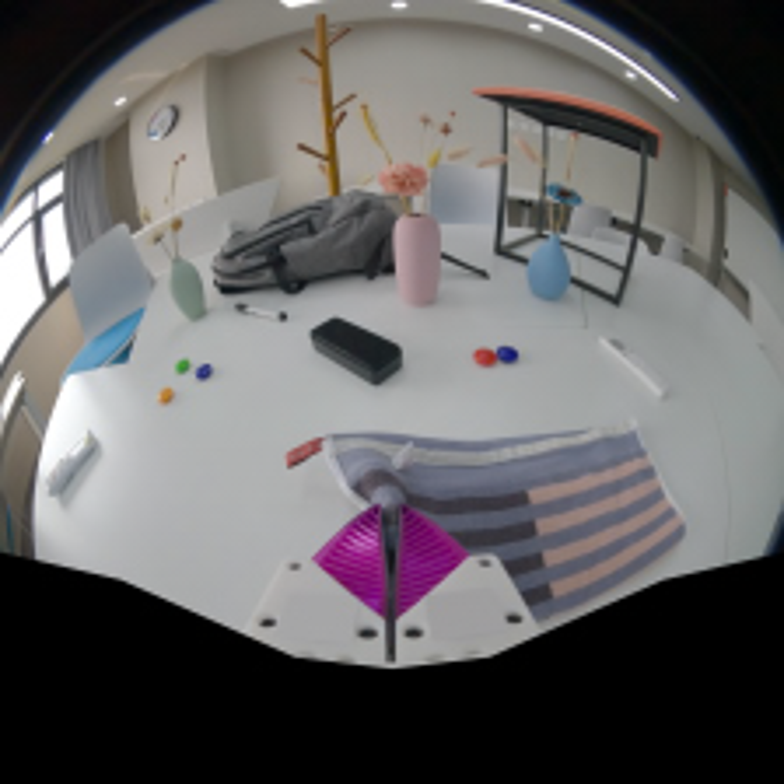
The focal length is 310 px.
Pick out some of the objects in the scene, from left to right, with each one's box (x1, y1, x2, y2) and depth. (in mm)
white chair: [133, 178, 280, 276], 1180 mm
green vase: [168, 256, 206, 322], 495 mm
gray backpack: [214, 192, 396, 294], 546 mm
pink vase: [392, 214, 441, 304], 421 mm
white chair: [430, 164, 500, 224], 1236 mm
small colored candy: [472, 346, 497, 368], 383 mm
small colored candy: [497, 346, 518, 364], 384 mm
blue vase: [528, 234, 570, 301], 473 mm
white chair: [567, 203, 612, 238], 1695 mm
white chair: [592, 228, 651, 256], 929 mm

